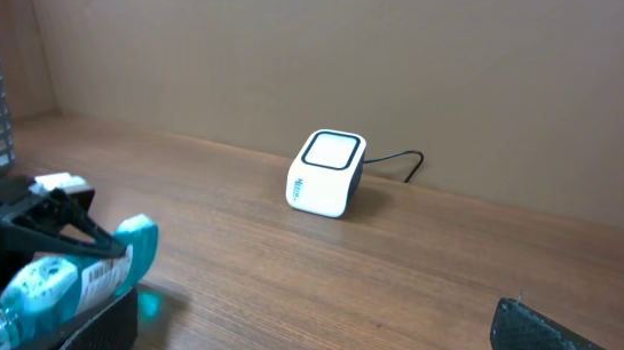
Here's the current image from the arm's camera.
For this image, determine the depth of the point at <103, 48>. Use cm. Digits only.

81.1

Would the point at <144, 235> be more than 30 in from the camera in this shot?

no

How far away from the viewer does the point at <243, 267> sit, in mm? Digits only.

408

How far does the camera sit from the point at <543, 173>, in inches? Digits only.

21.4

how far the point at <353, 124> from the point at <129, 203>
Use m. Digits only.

0.370

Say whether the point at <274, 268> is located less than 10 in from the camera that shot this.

no

